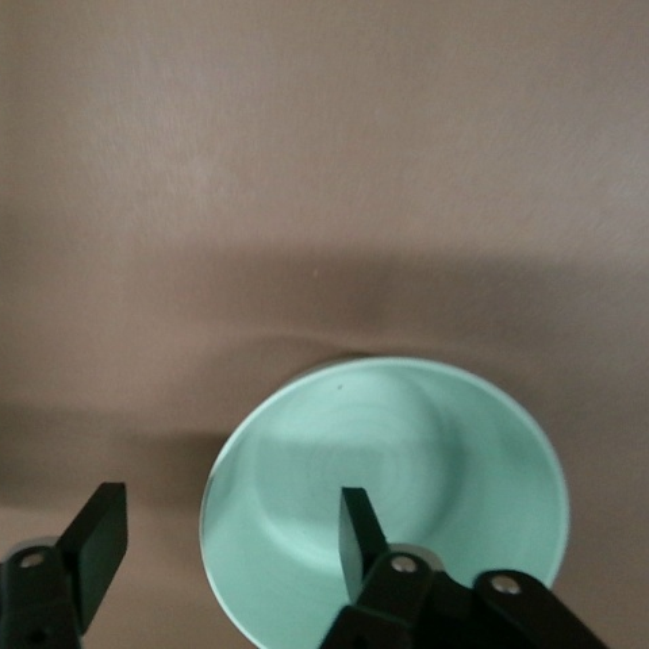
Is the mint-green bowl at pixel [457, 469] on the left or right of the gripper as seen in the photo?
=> Right.
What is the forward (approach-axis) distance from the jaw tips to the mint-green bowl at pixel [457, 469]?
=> 4.3 centimetres.
